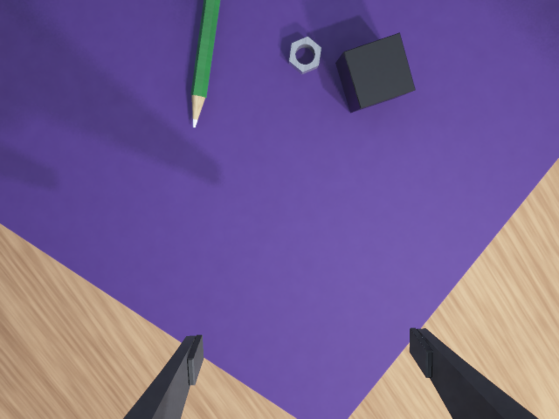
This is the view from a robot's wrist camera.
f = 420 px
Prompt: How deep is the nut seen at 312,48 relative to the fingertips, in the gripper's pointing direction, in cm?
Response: 13.4cm.

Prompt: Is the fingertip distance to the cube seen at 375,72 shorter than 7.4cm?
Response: No.

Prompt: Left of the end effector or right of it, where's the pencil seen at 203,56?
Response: Left.

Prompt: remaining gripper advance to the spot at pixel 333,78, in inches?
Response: 5.5in.

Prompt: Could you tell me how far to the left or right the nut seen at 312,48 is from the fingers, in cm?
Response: 1.2cm right.

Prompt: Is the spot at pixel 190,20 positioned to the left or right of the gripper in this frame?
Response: Left.

